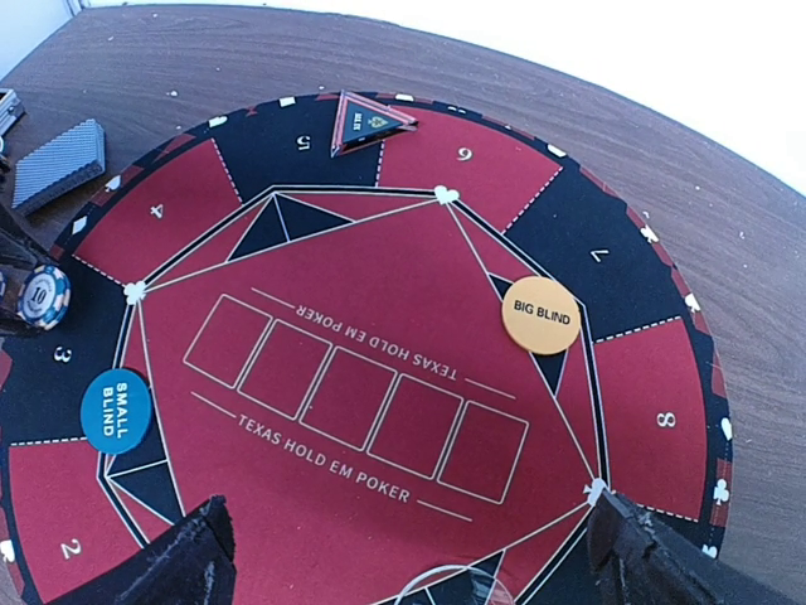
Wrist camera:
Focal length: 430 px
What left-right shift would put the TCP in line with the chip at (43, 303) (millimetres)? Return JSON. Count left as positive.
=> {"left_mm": 214}
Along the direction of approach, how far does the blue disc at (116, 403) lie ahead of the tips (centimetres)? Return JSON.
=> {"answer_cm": 9.1}
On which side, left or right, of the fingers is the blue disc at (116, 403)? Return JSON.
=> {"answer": "left"}
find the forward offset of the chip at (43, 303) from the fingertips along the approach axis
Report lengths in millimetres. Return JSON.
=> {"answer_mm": 105}
